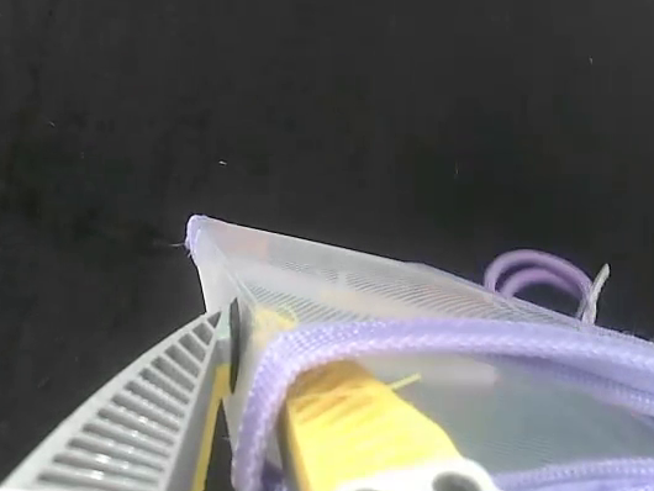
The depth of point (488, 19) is 33.2 cm.
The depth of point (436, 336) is 11.4 cm.
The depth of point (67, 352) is 26.9 cm.
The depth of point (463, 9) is 32.9 cm.
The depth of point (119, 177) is 27.9 cm.
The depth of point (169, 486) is 8.3 cm.
